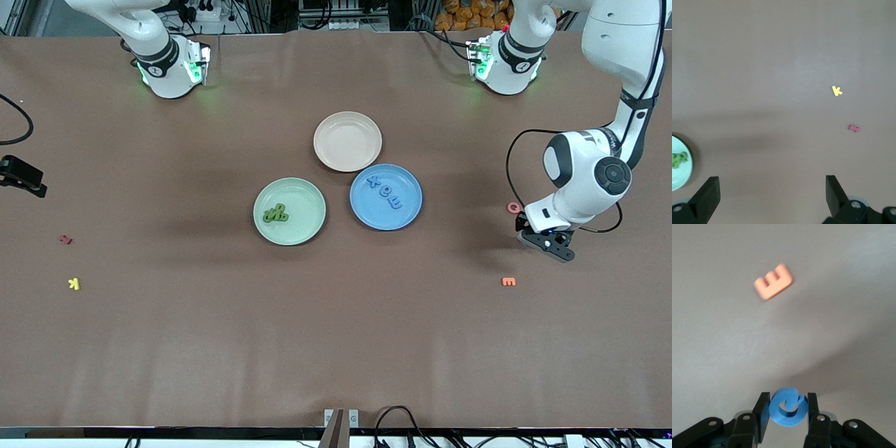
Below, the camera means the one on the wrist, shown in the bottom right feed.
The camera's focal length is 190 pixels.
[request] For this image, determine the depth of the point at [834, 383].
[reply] approximately 18.2 cm
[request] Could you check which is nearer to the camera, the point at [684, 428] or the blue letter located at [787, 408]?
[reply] the blue letter located at [787, 408]
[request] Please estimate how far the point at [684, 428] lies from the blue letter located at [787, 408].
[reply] approximately 12.5 cm
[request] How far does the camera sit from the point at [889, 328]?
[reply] approximately 17.2 cm
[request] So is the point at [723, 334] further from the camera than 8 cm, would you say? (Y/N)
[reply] Y
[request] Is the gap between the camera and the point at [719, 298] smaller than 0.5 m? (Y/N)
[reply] Y
